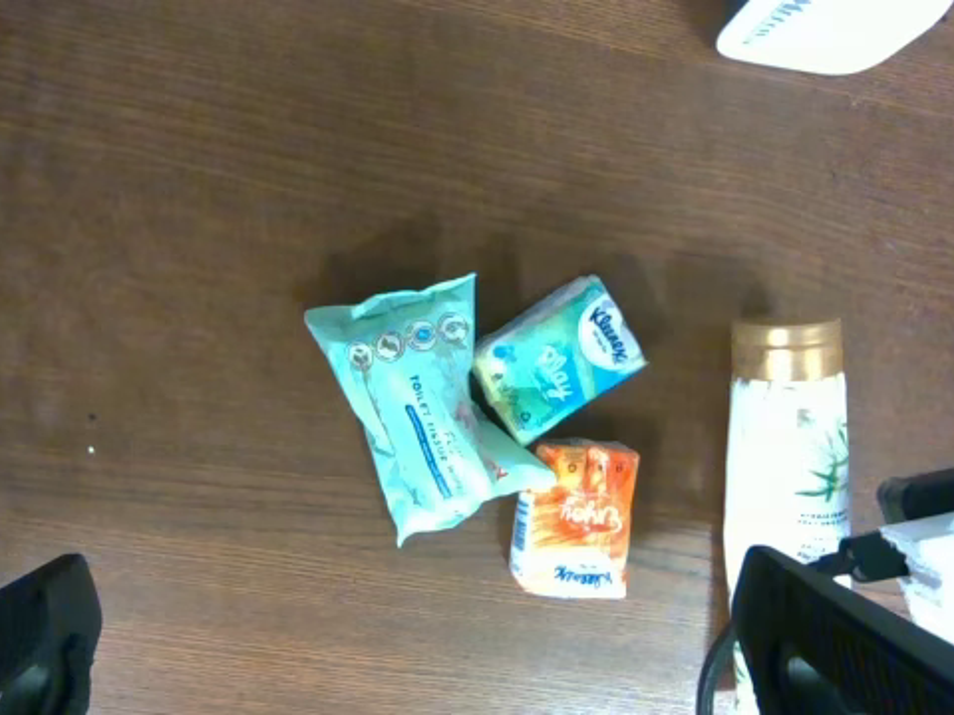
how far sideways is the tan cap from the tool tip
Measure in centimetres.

18 centimetres right

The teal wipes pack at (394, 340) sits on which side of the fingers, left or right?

left

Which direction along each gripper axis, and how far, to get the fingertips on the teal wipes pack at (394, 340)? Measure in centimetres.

1 centimetre left, then 5 centimetres down, then 20 centimetres forward

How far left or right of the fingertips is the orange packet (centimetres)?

7 centimetres right

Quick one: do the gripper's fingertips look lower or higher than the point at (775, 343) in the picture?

lower

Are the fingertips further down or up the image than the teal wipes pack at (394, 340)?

down

